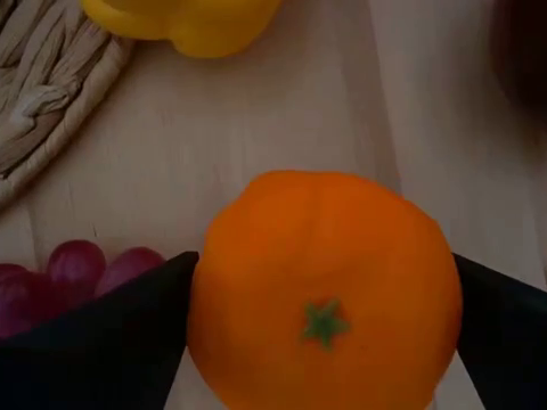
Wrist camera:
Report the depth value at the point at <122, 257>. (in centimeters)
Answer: Approx. 12.0 centimetres.
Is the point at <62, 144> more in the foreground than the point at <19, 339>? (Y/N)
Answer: N.
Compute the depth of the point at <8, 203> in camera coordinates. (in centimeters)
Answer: Approx. 14.0 centimetres.
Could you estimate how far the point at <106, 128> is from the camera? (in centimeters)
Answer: Approx. 13.9 centimetres.
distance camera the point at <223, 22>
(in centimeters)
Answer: Approx. 10.6 centimetres.
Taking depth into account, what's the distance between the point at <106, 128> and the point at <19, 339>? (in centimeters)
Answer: Approx. 9.7 centimetres.
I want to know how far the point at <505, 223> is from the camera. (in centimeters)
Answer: Approx. 13.3 centimetres.
